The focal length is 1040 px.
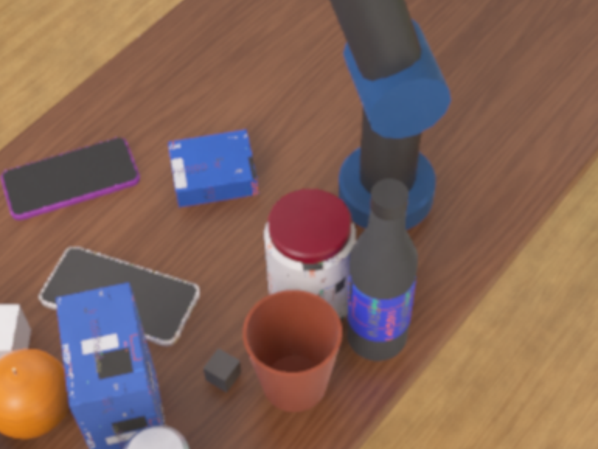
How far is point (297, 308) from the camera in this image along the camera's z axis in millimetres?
959

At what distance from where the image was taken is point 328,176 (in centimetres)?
114.6

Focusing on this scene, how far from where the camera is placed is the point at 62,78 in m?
2.49

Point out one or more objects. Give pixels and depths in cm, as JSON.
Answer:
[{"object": "phone", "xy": [69, 177], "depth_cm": 114.0}, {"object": "box", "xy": [107, 372], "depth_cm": 82.5}]

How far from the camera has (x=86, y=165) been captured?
1.15 m

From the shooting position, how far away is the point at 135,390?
32.10 inches

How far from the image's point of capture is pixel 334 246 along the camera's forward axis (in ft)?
3.04

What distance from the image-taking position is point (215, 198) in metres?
1.12

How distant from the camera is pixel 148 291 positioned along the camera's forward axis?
1.05 metres
